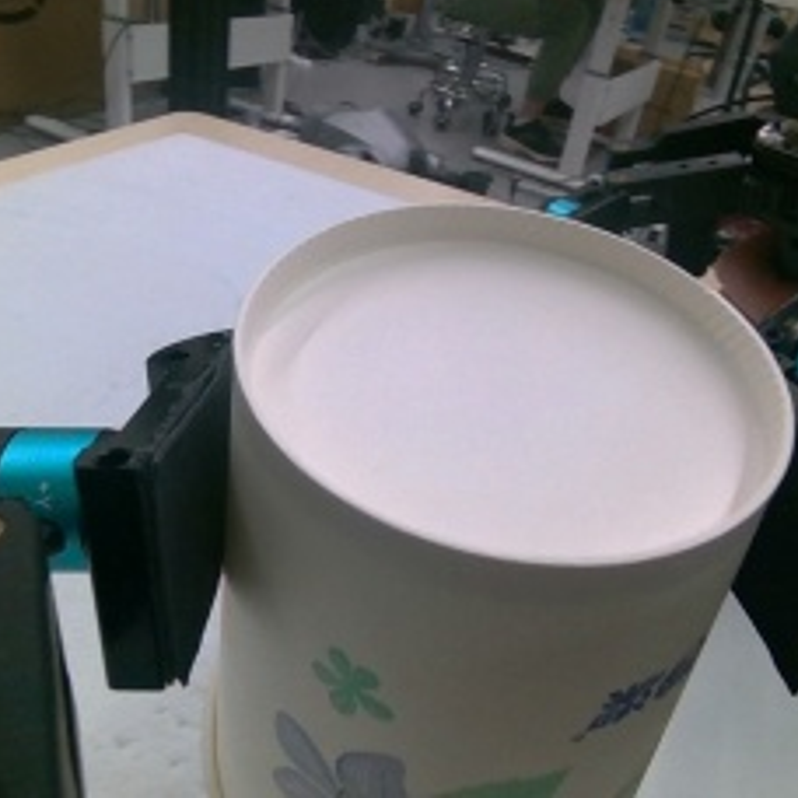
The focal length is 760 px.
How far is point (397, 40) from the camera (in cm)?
435.1
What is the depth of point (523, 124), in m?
3.053
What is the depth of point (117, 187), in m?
0.505
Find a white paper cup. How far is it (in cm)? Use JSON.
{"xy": [512, 432], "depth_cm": 8.3}
